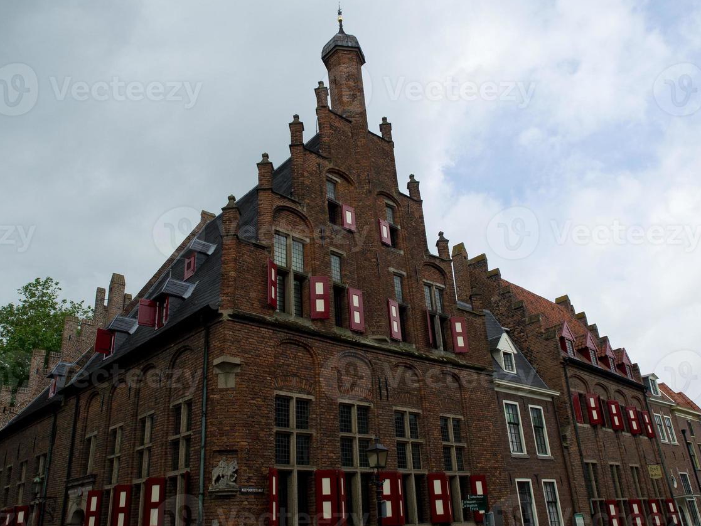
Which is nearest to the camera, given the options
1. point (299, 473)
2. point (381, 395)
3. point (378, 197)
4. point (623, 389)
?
point (299, 473)

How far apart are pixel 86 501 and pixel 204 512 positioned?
29.2ft

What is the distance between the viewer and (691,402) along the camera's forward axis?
50600 millimetres

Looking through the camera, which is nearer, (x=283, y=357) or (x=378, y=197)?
(x=283, y=357)

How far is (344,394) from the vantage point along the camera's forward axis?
17.4 m

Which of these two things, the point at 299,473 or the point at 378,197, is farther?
the point at 378,197

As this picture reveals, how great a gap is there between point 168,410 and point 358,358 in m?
5.94

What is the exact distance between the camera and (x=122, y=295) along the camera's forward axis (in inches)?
1219

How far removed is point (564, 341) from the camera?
3022cm

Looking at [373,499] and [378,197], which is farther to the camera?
[378,197]

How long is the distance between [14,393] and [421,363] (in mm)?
26228

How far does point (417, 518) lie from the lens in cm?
1782

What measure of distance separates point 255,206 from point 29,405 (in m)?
19.8

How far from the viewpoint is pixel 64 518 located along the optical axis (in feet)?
70.1

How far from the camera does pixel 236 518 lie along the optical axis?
13685mm

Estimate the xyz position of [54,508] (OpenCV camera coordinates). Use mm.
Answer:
(-11545, 9570, 22330)

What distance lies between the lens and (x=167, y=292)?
61.0 ft

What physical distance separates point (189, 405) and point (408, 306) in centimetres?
876

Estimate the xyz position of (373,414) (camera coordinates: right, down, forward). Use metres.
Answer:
(0.72, 4.71, 17.98)

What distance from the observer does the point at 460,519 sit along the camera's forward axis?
1922 cm

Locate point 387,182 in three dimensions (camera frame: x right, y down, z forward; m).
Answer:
(1.50, -3.24, 23.27)

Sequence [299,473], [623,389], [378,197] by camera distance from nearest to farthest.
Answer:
[299,473], [378,197], [623,389]

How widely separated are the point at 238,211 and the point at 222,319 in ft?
11.1
